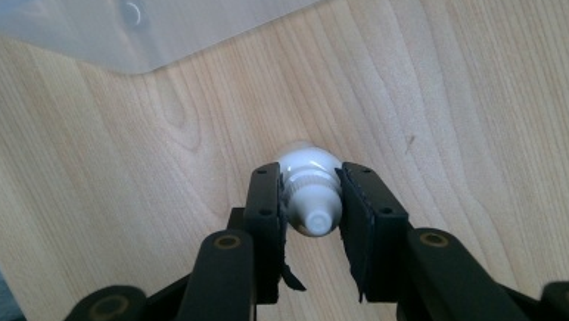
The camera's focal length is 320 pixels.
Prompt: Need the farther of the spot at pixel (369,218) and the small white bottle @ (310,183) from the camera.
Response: The small white bottle @ (310,183) is further away.

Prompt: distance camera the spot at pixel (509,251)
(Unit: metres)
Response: I'd say 0.170 m.

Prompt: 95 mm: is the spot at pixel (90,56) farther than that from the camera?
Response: Yes

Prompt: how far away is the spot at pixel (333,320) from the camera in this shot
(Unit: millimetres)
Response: Looks like 171 mm.

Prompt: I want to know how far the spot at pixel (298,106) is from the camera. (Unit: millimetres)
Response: About 159 mm from the camera.

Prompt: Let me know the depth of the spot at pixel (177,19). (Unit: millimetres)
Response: 153 mm.

